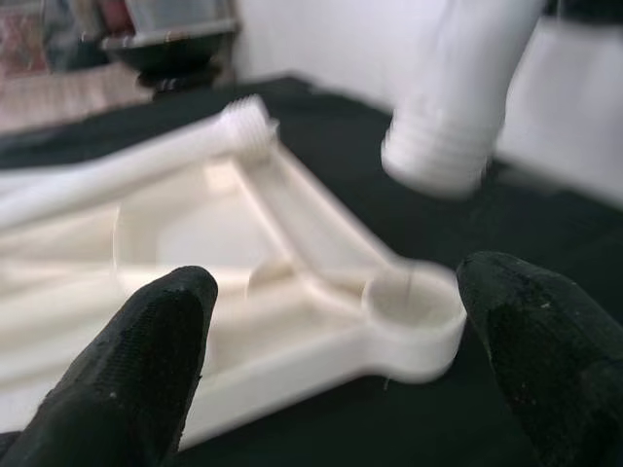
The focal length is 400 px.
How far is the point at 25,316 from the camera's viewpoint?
239 millimetres

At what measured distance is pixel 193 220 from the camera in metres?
0.313

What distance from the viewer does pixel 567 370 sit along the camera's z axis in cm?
6.4

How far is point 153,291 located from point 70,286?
223mm

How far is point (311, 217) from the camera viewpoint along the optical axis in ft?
1.020

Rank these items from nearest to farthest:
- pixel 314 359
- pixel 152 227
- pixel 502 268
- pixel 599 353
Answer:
pixel 599 353
pixel 502 268
pixel 314 359
pixel 152 227

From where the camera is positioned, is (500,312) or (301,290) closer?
(500,312)

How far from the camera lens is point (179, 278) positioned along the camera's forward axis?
0.087m

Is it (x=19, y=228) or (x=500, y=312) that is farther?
(x=19, y=228)

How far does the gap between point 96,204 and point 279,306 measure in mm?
213

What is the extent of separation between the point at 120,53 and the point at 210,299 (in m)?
0.975

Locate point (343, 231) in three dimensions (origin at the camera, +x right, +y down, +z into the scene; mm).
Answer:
(21, -3, 288)

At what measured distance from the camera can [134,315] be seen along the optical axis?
0.238ft

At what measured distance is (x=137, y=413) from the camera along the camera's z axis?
0.061 meters

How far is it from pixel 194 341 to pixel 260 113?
35.1 cm

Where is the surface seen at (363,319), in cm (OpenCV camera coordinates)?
(2.5, 4.3, 20.6)

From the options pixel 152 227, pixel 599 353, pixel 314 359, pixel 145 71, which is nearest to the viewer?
pixel 599 353

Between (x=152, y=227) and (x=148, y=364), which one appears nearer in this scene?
(x=148, y=364)

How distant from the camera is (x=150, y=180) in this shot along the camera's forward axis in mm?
362

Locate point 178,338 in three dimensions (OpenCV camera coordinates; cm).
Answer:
(-2.6, 2.0, 7.7)

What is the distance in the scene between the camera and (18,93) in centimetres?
86.5

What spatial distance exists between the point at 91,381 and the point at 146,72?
38.00 inches

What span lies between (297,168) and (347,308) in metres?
0.198
